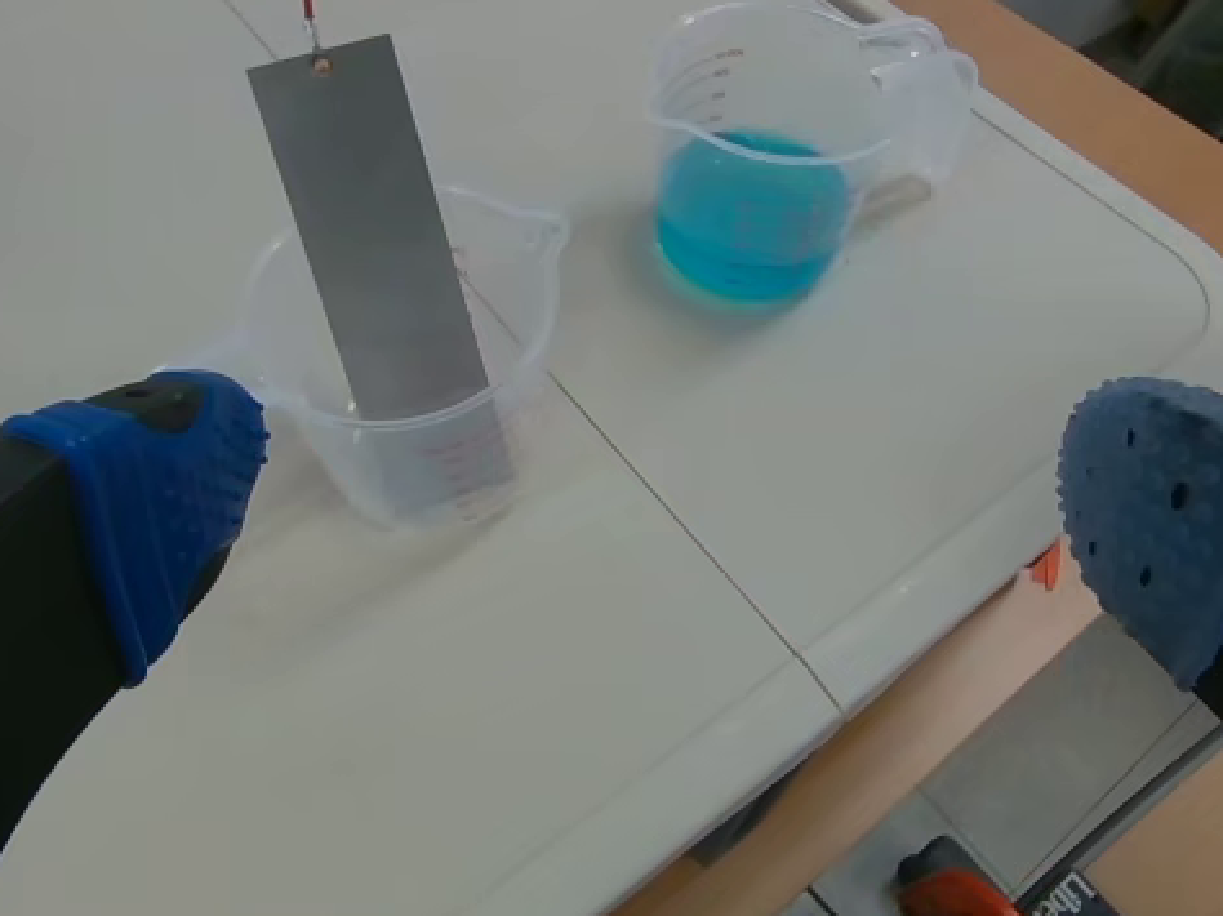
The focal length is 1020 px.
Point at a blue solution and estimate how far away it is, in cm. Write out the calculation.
Location: (752, 230)
Edges: (660, 208), (842, 243)
Apparent size = √((842 − 660)² + (243 − 208)²) = 185 px
Actual size ≈ 7.2 cm
Depth = focal length × actual size / apparent size = 1020 × 7.2 / 185 = 39.7 cm
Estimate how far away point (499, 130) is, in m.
0.470
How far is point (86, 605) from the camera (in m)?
0.087
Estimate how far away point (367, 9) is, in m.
0.521
